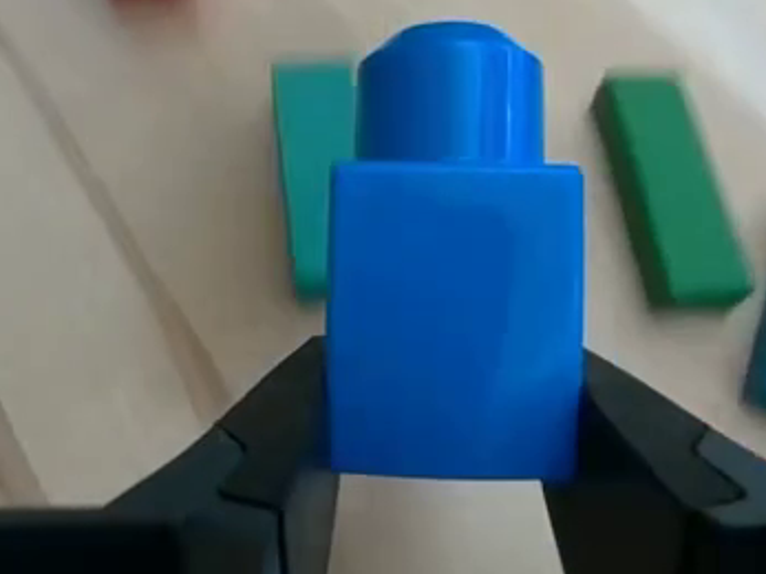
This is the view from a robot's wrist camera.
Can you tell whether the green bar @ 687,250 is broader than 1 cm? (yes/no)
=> yes
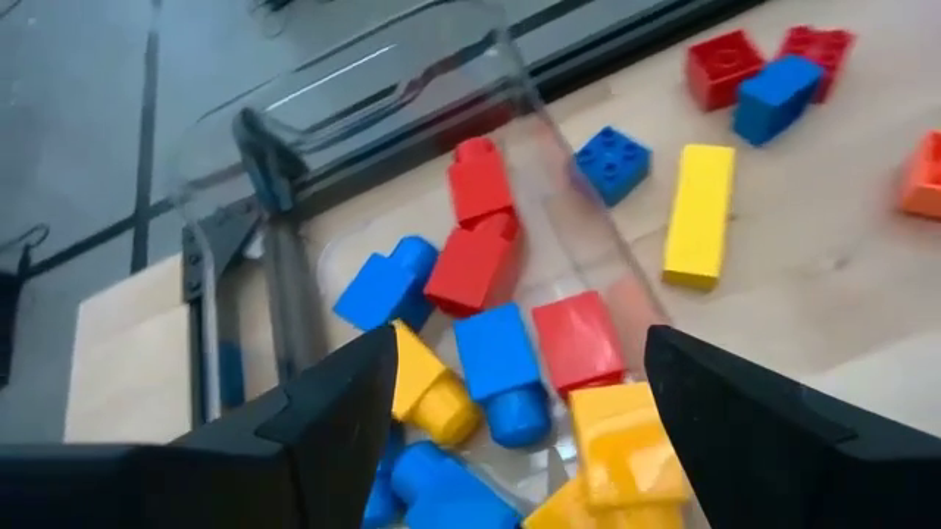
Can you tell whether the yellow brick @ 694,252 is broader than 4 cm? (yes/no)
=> no
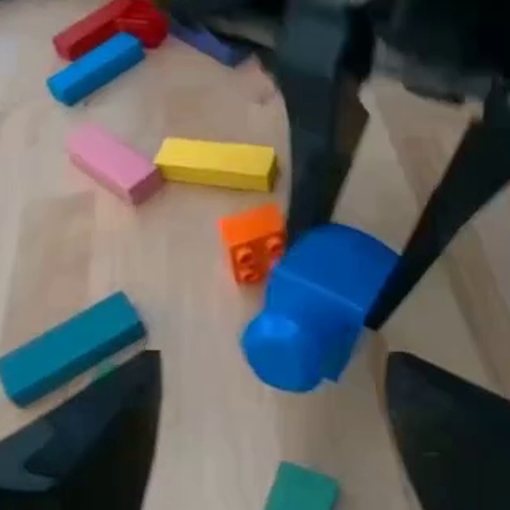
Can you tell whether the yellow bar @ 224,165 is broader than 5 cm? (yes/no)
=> no
